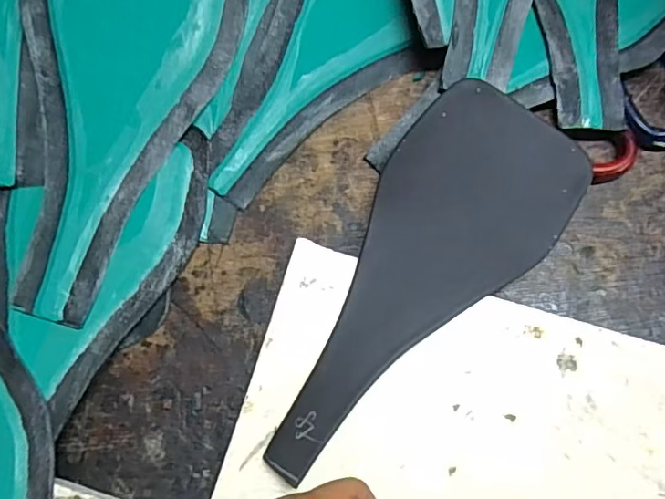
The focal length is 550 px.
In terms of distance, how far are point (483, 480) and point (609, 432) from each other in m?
0.060

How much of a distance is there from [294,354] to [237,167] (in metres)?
0.106

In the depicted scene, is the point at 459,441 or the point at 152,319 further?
the point at 152,319

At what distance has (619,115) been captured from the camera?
0.941 feet

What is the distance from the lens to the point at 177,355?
0.913ft

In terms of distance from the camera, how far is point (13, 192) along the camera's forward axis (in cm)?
28.6

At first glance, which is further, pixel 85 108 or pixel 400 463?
pixel 85 108

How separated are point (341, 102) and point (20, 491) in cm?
24.0

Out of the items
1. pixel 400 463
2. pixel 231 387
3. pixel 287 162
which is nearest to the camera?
pixel 400 463

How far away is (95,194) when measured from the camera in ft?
0.932

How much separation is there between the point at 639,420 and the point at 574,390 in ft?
0.099

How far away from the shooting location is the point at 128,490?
10.27 inches

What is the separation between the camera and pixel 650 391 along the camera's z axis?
23.9 centimetres

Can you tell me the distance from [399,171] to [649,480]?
0.179 meters

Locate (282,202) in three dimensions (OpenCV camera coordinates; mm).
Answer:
(-26, -25, 297)

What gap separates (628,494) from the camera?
0.749 feet

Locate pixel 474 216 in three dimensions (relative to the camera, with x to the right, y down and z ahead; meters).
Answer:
(0.069, -0.016, 0.266)

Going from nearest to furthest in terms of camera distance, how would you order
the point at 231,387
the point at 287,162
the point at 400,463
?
the point at 400,463 < the point at 231,387 < the point at 287,162

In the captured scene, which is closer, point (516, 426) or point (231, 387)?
point (516, 426)

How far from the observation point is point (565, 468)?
23.3 centimetres

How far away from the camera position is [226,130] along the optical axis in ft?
0.977

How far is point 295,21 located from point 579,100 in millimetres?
155

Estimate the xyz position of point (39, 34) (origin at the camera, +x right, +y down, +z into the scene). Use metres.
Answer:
(-0.147, -0.108, 0.289)
